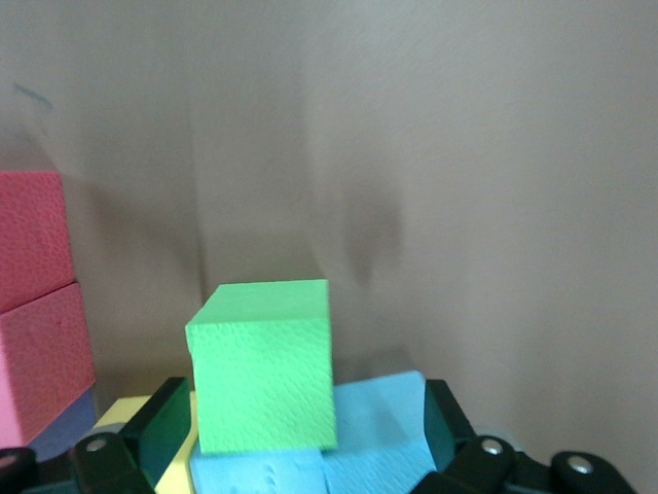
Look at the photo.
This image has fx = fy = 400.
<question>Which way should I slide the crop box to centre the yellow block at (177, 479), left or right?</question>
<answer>left</answer>
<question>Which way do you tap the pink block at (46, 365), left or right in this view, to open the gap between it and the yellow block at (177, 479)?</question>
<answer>left</answer>
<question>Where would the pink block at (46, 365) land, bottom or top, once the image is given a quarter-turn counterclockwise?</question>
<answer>bottom</answer>
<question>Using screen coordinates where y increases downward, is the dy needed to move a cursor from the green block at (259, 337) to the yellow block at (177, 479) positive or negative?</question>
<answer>positive</answer>
